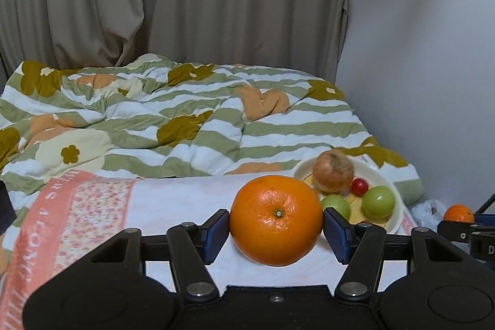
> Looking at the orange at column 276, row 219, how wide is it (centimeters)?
The orange at column 276, row 219: about 5.3 cm.
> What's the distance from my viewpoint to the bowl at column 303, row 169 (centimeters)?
I'd say 45.1 cm.
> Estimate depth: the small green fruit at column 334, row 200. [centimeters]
Its depth is about 36.9 cm.
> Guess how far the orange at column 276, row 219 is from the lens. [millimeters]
134 mm.
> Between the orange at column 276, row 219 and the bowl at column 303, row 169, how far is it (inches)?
Roughly 12.6 in.
